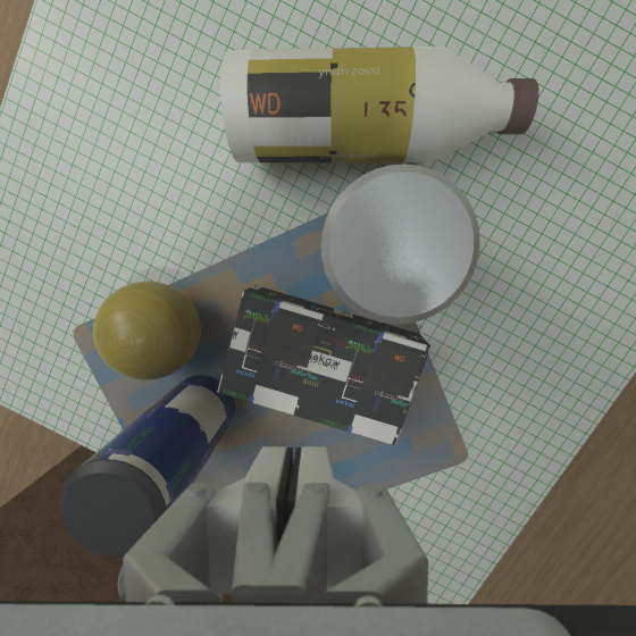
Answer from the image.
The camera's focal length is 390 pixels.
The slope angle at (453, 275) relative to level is 0°.
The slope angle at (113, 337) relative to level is 12°.
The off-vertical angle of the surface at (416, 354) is 90°.
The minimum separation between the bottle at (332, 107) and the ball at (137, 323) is 3.7 in.
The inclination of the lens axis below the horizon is 79°.
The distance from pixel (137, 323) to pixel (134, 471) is 3.6 in.
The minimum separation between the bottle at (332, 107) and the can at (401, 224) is 0.6 in.
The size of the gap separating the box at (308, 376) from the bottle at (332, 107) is 3.2 in.
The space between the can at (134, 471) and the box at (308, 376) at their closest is 0.4 in.
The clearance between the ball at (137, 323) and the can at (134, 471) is 0.5 in.
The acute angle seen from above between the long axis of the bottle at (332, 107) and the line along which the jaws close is 1°.
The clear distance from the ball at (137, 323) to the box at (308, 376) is 0.9 in.
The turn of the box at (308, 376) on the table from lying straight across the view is 16°.
